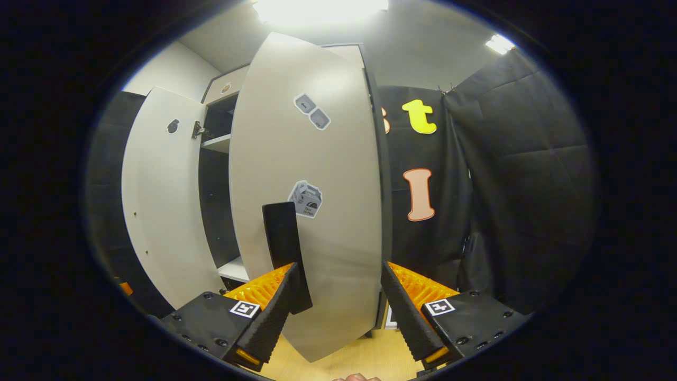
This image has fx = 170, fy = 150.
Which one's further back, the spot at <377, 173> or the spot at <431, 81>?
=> The spot at <431, 81>
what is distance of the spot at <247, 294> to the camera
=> 0.081 meters
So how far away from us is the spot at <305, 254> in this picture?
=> 0.284 meters
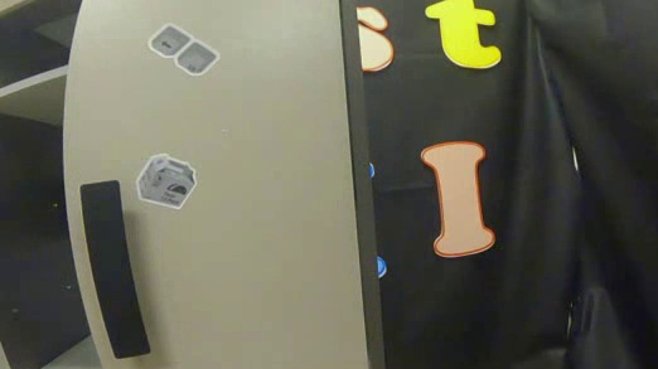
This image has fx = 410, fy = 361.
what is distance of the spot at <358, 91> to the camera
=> 0.378 meters
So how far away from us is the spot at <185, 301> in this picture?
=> 0.311 meters
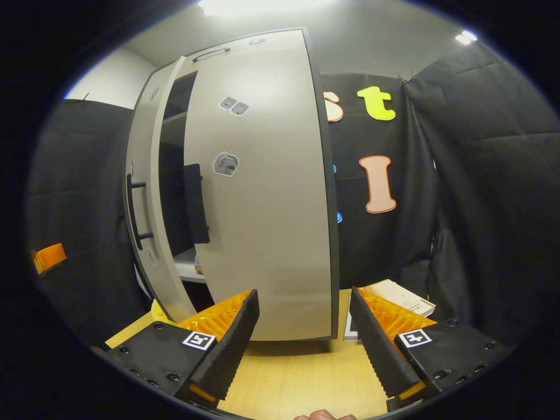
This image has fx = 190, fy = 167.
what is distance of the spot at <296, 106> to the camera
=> 0.277 meters
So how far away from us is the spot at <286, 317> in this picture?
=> 0.325 meters
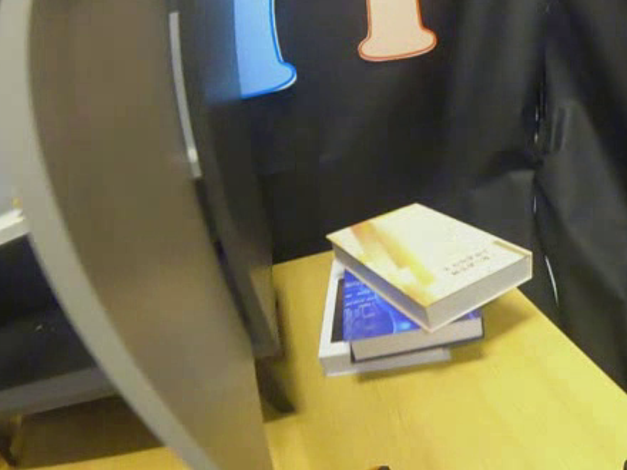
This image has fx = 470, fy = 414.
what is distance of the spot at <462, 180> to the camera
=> 0.948 meters
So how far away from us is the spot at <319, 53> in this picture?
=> 0.794 meters
